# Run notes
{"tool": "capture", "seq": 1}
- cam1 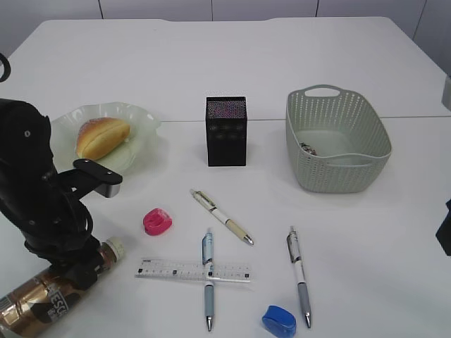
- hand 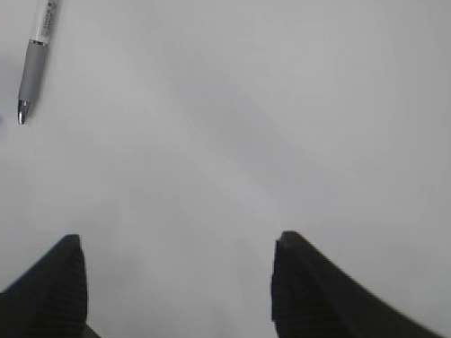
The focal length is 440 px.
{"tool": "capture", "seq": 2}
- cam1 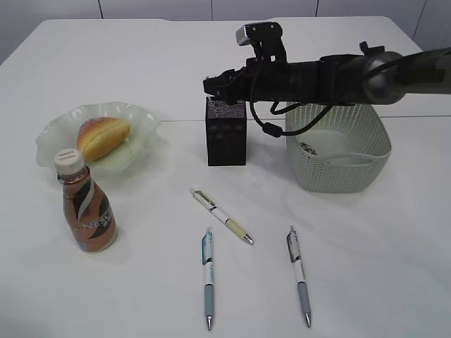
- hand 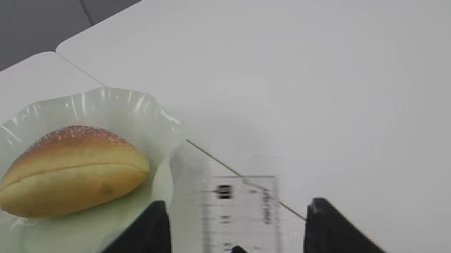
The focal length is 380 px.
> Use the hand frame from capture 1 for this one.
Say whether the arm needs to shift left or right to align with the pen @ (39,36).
left
